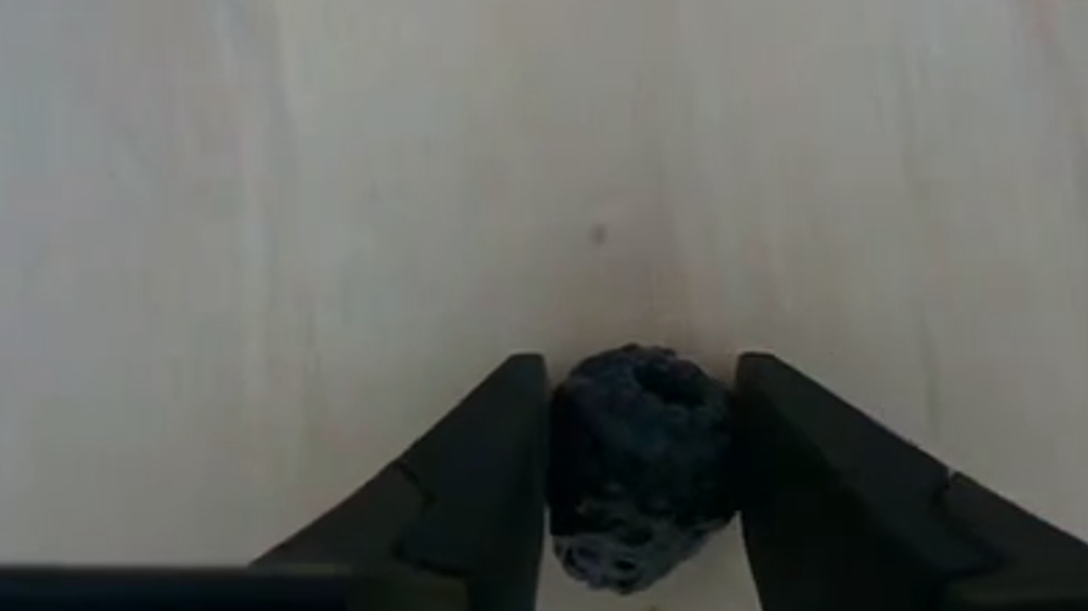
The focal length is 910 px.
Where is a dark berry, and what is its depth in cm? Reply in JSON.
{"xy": [637, 472], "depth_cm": 9.5}
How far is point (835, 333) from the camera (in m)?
0.112
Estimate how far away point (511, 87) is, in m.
0.116
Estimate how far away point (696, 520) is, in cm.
9.6
